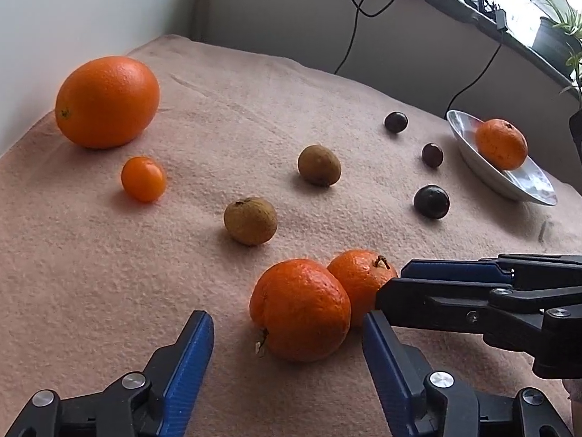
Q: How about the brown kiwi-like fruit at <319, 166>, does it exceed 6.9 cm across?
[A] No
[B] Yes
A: A
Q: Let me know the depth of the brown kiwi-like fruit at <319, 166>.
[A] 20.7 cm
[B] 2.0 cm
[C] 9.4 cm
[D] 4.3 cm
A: A
